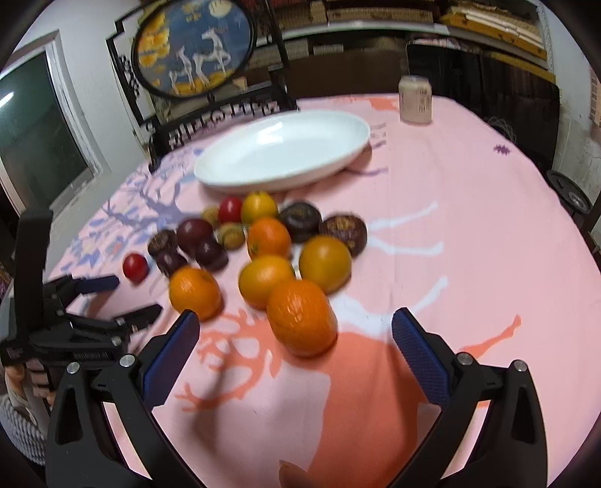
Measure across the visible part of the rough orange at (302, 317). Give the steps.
Real size ≈ 3.3 cm
Edge pixels: (272, 331), (330, 305)
Size in pixels = sqrt((330 - 272)^2 + (331 - 305)^2) = 64 px
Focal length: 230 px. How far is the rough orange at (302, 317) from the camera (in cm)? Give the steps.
Distance = focal length * real size / size in pixels = 230 * 3.3 / 64 = 11.9 cm
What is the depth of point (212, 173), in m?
0.314
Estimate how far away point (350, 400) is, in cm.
10.6
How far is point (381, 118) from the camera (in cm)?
38.4
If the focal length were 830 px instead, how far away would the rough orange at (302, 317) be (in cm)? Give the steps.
Distance = focal length * real size / size in pixels = 830 * 3.3 / 64 = 42.8 cm
